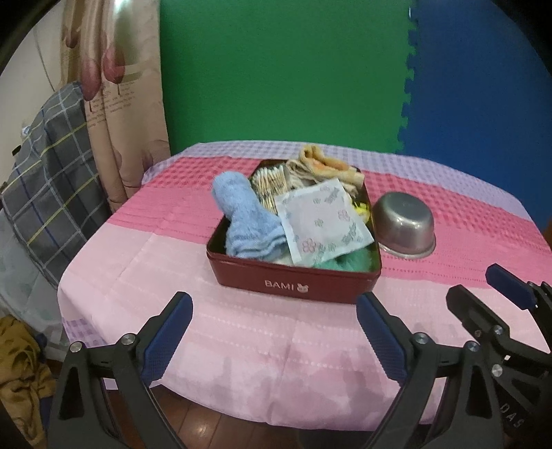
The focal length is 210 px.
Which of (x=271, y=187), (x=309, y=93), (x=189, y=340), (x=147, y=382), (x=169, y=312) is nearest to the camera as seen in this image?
(x=147, y=382)

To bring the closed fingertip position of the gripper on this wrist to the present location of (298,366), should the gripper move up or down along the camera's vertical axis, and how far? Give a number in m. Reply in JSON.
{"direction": "down", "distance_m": 0.082}

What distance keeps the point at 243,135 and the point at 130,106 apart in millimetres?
371

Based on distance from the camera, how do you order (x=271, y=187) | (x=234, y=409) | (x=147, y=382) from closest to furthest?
1. (x=147, y=382)
2. (x=234, y=409)
3. (x=271, y=187)

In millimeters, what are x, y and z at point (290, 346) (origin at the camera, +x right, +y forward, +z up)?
(14, 175, -103)

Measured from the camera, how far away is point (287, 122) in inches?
21.67

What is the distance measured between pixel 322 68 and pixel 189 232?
515mm

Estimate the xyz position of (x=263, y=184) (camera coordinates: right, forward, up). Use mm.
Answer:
(-15, 292, 69)

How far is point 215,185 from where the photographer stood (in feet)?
0.757

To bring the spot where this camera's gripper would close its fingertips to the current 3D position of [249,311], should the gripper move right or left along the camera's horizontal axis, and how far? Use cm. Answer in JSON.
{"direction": "left", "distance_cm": 2.5}

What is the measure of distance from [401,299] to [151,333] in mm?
237

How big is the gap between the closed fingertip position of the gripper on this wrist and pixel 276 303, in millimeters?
90

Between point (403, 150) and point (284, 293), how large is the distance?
22.07 inches

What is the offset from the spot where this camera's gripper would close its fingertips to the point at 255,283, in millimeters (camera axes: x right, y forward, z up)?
(-19, 82, -16)

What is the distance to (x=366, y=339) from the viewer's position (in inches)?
6.80

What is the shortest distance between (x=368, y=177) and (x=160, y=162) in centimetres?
63.6

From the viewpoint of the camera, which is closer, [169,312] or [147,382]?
[147,382]

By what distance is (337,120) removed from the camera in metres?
0.510

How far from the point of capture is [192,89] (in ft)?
1.746

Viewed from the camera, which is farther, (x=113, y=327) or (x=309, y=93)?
(x=309, y=93)

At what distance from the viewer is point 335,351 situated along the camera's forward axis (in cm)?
16.8

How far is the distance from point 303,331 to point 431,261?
0.677 ft

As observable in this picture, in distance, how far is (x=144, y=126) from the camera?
0.508m

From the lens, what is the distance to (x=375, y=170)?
0.440 metres

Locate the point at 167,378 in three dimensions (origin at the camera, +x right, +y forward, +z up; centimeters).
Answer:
(-10.5, 15.2, -14.1)

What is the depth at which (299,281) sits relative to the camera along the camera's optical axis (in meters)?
0.196

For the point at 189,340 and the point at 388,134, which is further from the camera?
the point at 388,134
